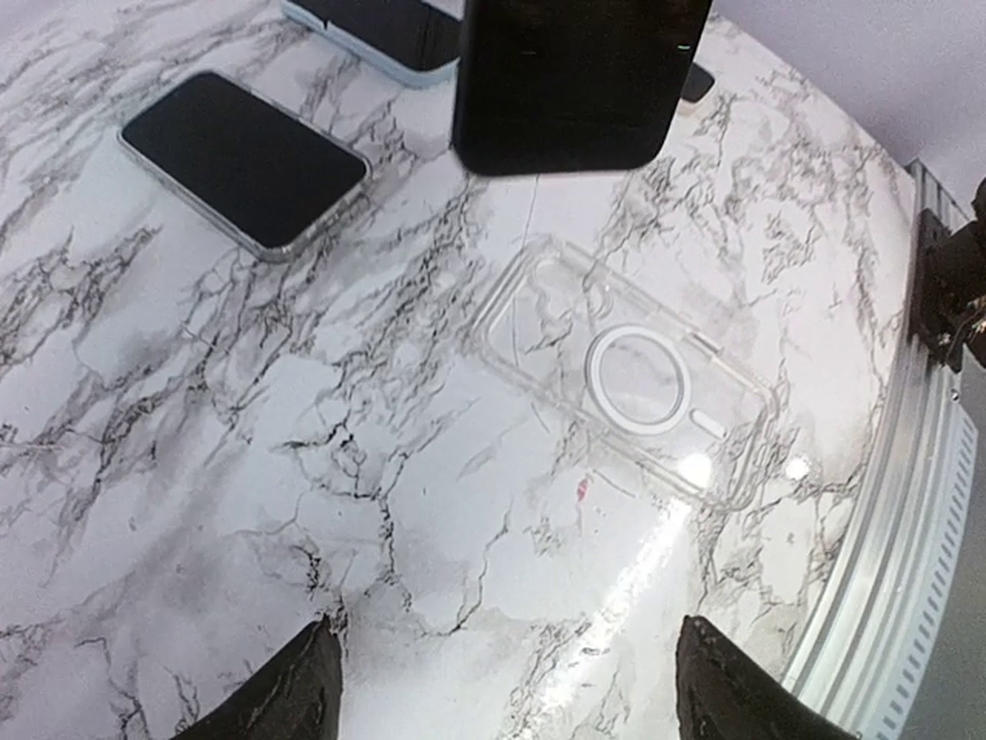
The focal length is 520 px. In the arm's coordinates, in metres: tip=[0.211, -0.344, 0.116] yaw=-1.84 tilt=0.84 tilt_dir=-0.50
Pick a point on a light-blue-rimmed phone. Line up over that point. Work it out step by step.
Light-blue-rimmed phone: at (405, 37)
Spot straight below the gripper: (442, 616)
Gap right in the image ~ -0.041 m
Gap up in the image ~ 0.327 m
Image right, in the arm's axes = (cos(yaw), sin(yaw)) = (cos(-1.84), sin(-1.84)) = (-0.266, -0.964)
Image up, in the arm's axes = (-sin(yaw), cos(yaw)) = (0.964, -0.266)
Move = gap right * image right + gap up * image up = -0.041 * (-0.266, -0.964) + 0.327 * (0.964, -0.266) = (0.326, -0.047) m
New position = tip + move = (0.211, -0.344) + (0.326, -0.047) = (0.537, -0.391) m
Distance to move = sqrt(0.326**2 + (-0.047)**2) = 0.329 m
Lined up already (within 0.02 m)? 0.329 >= 0.02, so no
